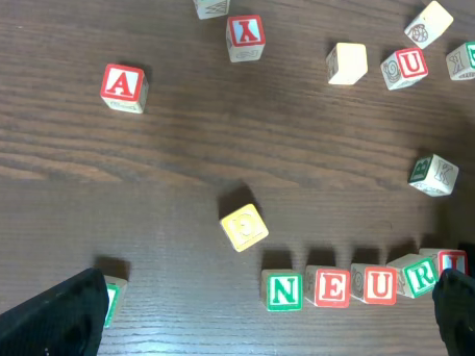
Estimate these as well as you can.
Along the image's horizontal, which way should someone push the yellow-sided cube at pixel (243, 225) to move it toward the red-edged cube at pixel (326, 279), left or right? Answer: right
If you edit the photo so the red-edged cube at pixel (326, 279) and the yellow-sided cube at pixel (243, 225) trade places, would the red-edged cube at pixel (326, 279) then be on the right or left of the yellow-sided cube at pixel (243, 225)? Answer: left
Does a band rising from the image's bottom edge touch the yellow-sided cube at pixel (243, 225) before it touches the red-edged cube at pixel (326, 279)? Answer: no
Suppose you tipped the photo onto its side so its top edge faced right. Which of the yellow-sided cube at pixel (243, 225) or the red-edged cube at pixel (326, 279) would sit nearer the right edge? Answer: the yellow-sided cube
